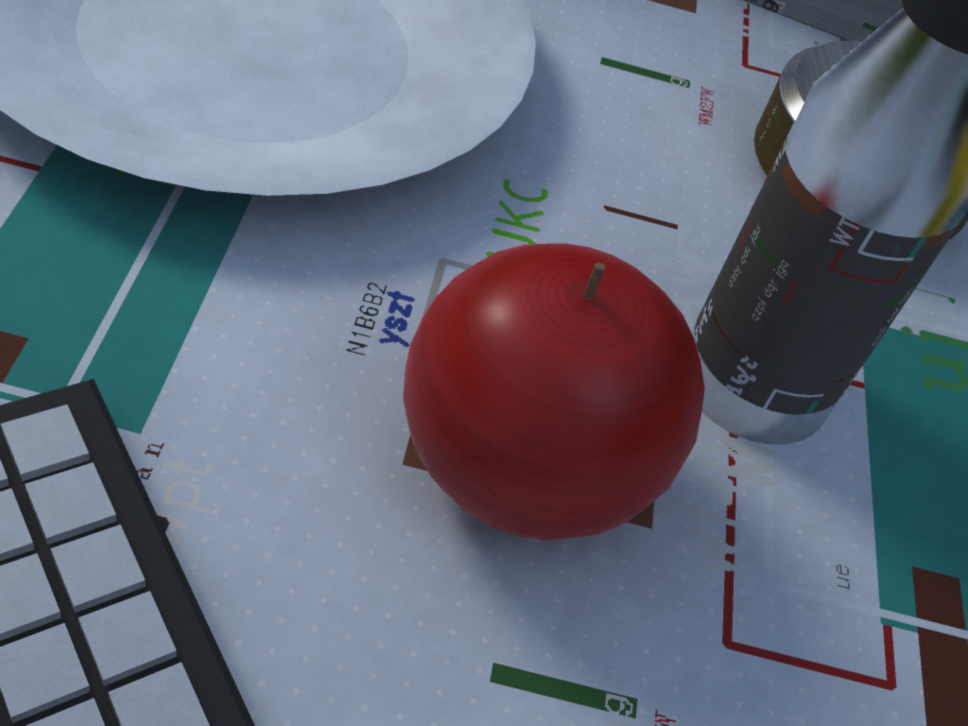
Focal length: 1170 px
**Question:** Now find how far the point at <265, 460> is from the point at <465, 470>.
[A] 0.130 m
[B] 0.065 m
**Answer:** B

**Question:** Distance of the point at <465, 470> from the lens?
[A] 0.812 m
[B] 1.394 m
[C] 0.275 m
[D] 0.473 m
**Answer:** C

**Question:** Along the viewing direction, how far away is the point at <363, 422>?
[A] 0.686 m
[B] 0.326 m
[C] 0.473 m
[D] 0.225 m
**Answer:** B

